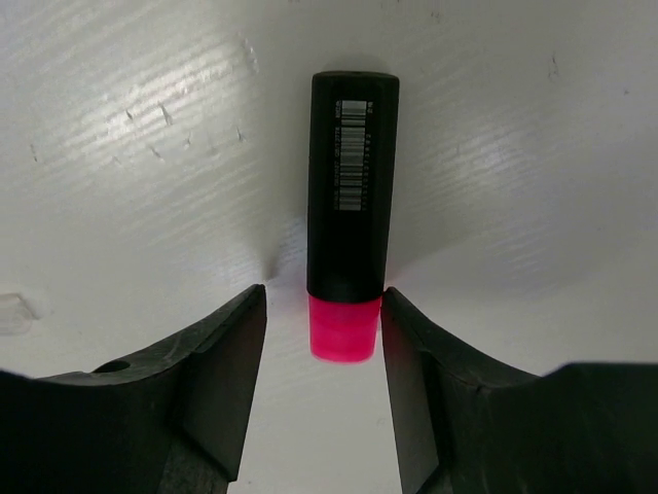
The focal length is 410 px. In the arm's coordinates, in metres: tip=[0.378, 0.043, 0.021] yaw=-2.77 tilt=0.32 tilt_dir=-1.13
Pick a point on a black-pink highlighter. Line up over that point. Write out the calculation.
Black-pink highlighter: at (348, 196)
Going straight down, the gripper lands at: (322, 296)
Error right in the picture ~ 0.009 m
Error up in the picture ~ 0.044 m
Picture right, in the arm's axes = (cos(yaw), sin(yaw)) = (cos(-2.77), sin(-2.77)) = (-0.932, -0.363)
Picture up, in the arm's axes = (-sin(yaw), cos(yaw)) = (0.363, -0.932)
Move = error right * picture right + error up * picture up = 0.009 * (-0.932, -0.363) + 0.044 * (0.363, -0.932) = (0.008, -0.044) m
Goal = tip + move = (0.378, 0.043) + (0.008, -0.044) = (0.386, -0.001) m
Length of the move = sqrt(0.008**2 + (-0.044)**2) = 0.045 m
Lined up to begin with (within 0.02 m)? 0.045 >= 0.02, so no
